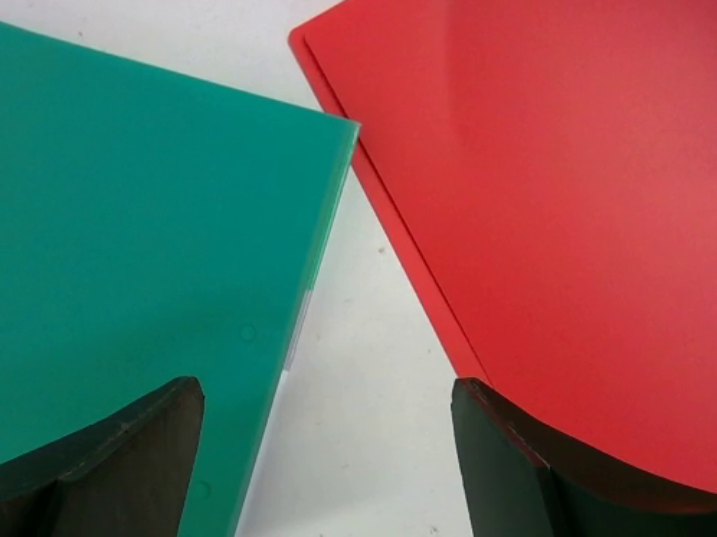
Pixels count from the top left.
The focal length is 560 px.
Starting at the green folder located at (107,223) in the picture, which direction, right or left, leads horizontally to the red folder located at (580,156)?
right
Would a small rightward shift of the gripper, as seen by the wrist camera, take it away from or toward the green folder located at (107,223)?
away from
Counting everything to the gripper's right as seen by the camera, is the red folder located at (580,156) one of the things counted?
yes
